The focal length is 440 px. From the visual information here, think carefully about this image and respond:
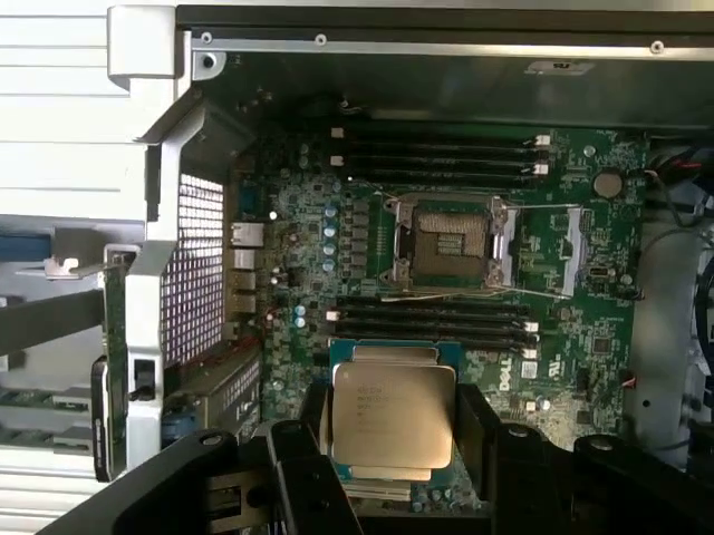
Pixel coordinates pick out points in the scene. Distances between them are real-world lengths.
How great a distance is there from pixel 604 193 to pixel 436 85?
0.169 meters

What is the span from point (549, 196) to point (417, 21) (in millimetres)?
199

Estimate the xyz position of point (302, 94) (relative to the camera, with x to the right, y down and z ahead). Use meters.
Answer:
(-0.034, -0.115, 0.282)

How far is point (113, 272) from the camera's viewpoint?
30.3 cm

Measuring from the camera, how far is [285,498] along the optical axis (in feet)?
0.244

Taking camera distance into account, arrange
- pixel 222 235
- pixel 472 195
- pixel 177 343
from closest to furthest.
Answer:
pixel 177 343, pixel 222 235, pixel 472 195

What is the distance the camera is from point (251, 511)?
97mm

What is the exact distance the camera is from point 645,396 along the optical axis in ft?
1.137

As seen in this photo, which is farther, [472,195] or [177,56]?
[472,195]

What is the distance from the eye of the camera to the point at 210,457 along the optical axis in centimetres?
9.2

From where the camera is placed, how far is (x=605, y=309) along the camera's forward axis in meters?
0.337

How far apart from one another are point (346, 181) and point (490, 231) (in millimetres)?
117

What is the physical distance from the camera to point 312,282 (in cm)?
35.0

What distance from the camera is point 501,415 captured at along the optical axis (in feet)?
1.140

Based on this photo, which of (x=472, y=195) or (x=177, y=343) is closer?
(x=177, y=343)

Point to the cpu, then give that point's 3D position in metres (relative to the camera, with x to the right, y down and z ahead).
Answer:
(393, 416), at (0.012, 0.044, 0.136)

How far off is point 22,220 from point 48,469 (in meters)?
0.225

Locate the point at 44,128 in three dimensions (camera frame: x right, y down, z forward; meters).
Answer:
(-0.269, -0.124, 0.374)
